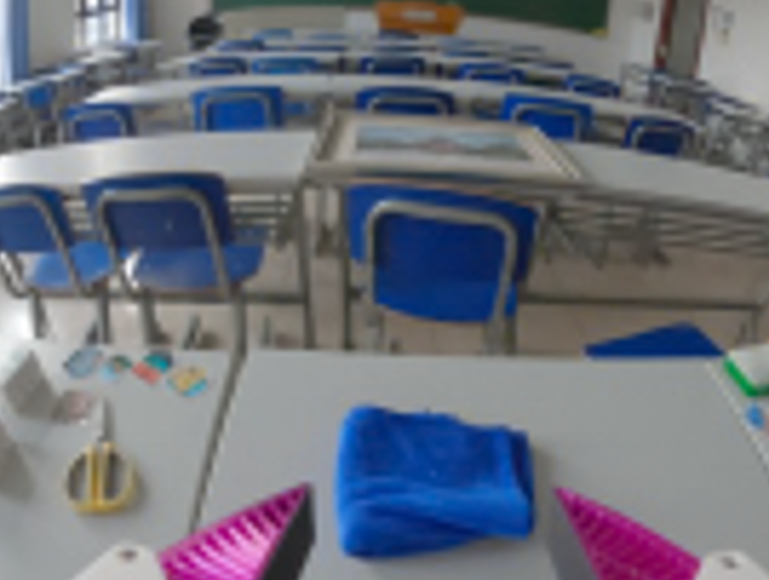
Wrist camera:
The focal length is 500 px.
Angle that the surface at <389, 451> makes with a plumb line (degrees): 70°
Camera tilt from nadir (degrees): 57°
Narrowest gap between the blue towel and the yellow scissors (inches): 8 inches
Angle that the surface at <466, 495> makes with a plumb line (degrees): 56°
